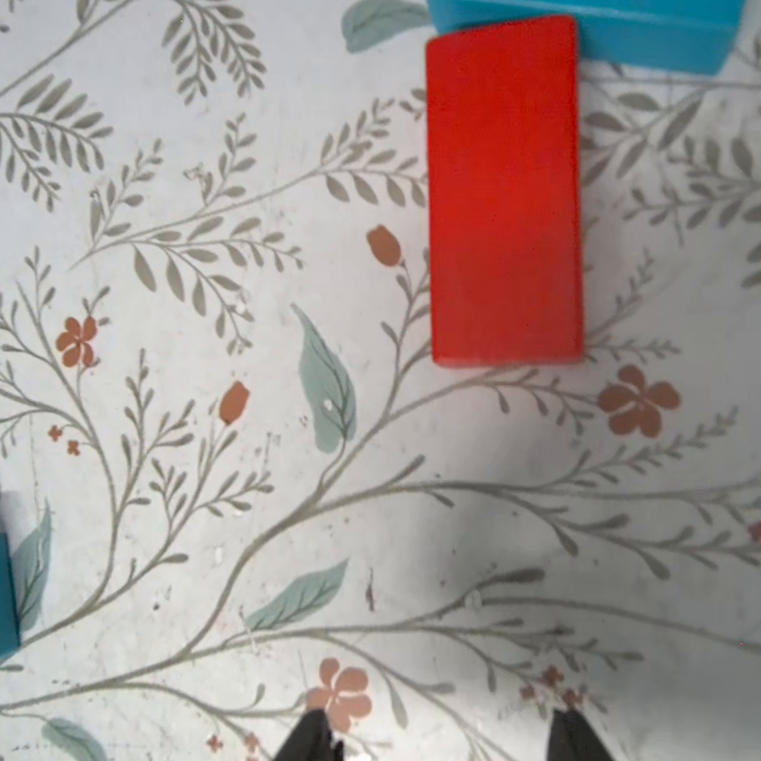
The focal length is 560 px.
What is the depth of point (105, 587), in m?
0.144
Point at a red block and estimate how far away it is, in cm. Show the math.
Location: (501, 72)
Opposite edges: (430, 192), (577, 189)
Apparent span = √((577 - 430)² + (192 - 189)²) = 147 px
True span ≈ 2.8 cm
Distance from the camera = focal length · true span / apparent span = 560 · 2.8 / 147 = 10.7 cm
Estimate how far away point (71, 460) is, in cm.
14.6
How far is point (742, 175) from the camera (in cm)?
11.1
